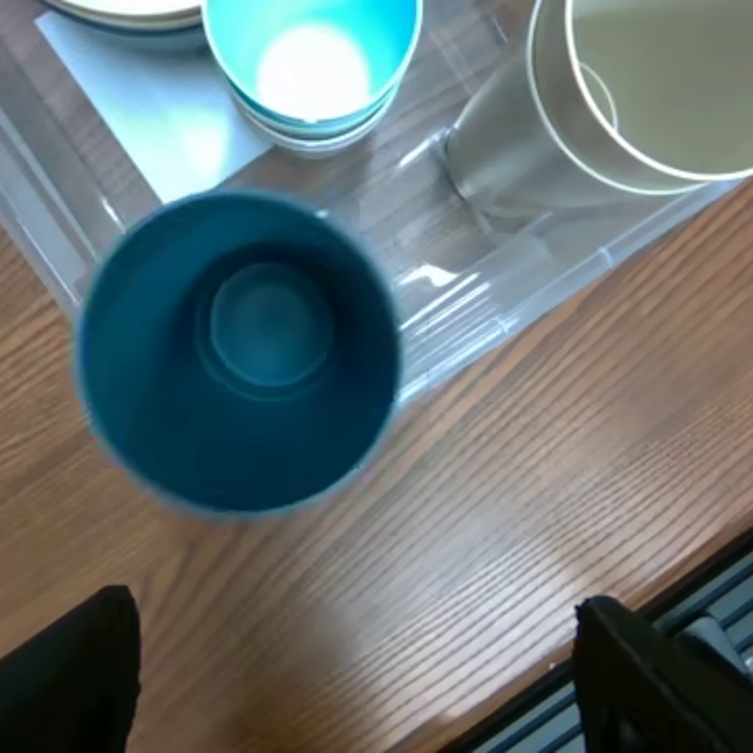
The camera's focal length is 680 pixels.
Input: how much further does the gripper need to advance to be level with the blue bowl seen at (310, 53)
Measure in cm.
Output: Roughly 24.1 centimetres.
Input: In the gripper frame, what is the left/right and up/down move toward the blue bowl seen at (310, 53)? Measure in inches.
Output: Left: 0.9 inches, up: 2.7 inches.
